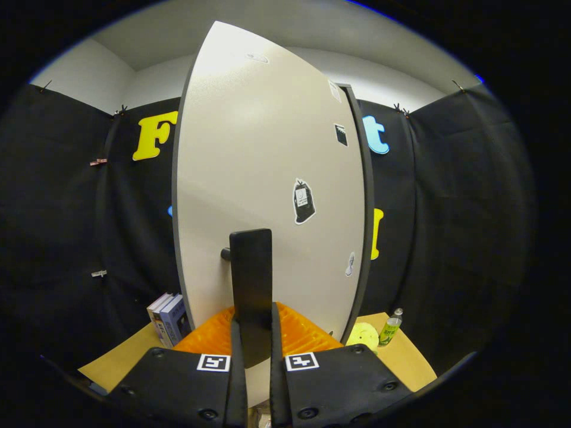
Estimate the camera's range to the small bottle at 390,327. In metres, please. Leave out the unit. 0.494
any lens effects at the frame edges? Yes, fisheye distortion and dark vignetting.
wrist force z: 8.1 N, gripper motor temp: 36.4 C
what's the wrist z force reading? 8.1 N
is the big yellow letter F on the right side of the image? No, it's on the left.
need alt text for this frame Fisheye view from a gripper facing a large pale panel with stickers, in front of black curtains with colorful letters.
